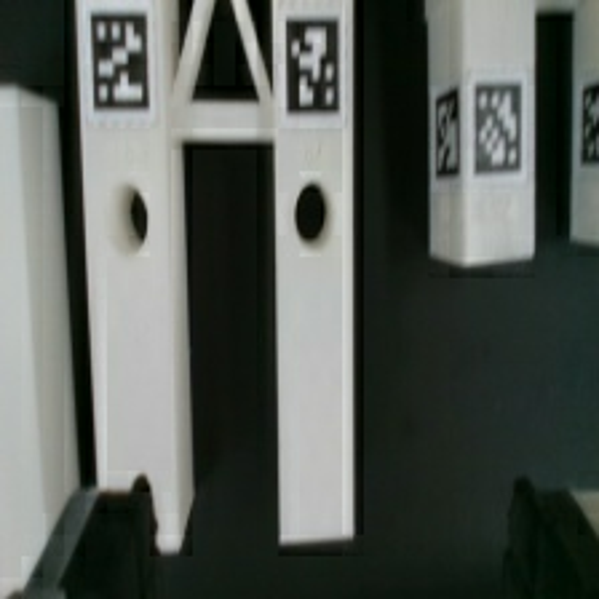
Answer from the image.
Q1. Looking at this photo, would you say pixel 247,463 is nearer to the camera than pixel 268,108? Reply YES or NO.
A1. NO

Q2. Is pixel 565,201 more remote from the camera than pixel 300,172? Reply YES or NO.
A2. YES

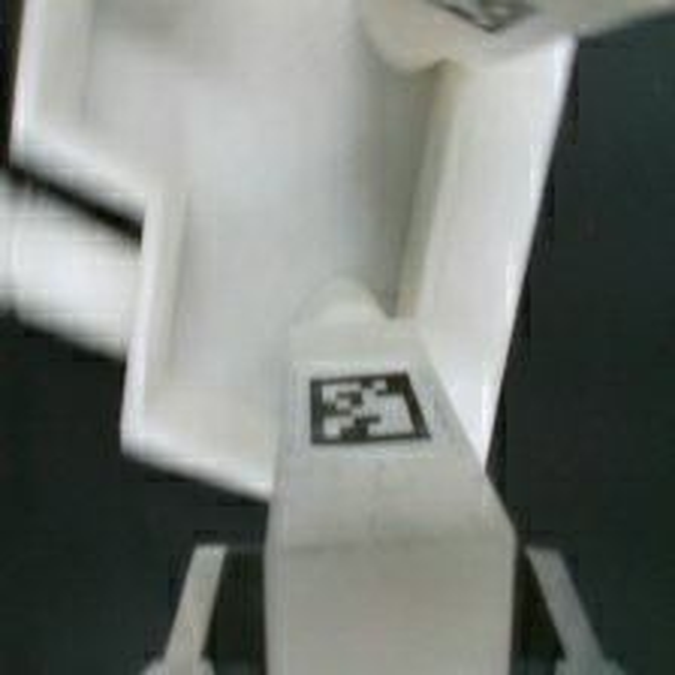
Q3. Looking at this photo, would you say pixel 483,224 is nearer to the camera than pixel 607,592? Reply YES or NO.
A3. YES

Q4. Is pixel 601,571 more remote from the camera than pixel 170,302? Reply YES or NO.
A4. YES

